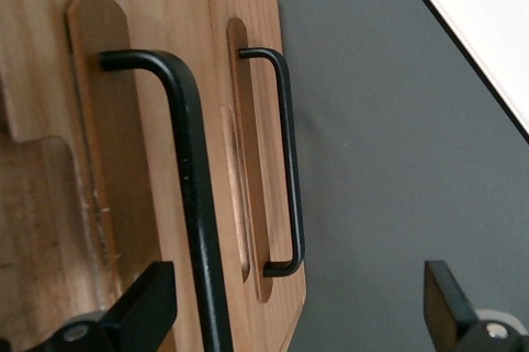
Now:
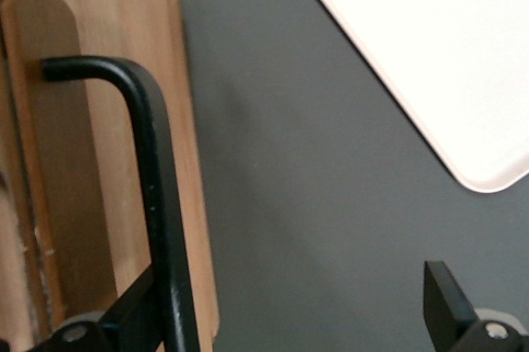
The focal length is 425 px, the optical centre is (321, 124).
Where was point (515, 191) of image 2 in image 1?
out of view
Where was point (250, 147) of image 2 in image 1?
[341, 127]
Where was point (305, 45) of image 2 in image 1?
[398, 28]
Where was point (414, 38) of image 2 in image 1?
[510, 21]
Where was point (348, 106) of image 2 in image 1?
[439, 89]
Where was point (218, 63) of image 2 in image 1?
[313, 45]
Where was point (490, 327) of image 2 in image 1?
on the gripper
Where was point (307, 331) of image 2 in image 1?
[390, 306]
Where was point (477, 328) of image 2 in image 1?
on the gripper
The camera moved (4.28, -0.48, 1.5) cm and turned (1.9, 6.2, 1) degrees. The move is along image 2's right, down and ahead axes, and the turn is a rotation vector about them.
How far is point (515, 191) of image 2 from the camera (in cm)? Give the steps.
Same point in image 1: out of view, so can't triangulate
Estimated depth ≈ 40.1 cm
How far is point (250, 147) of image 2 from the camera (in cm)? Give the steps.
Same point in image 1: (341, 127)
Lens distortion: small
With the camera's turn undone = (341, 127) rotated by (-1.9, -6.2, -1) degrees = (295, 141)
Parallax in x = 295 - 250 = 45 px
Pixels from centre = 295 - 321 = -26 px
Depth = (focal length · move right - pixels from centre · move ahead) / parallax = (425 · 4.28 - (-26) · 1.5) / 45 = (1819 - (-39)) / 45 = 1858 / 45 = 41.3 cm
